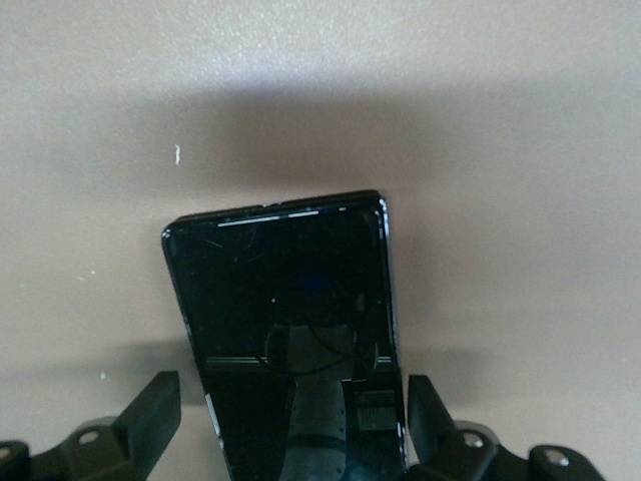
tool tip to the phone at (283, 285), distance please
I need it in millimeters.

The phone at (283, 285) lies roughly 59 millimeters from the fingertips.

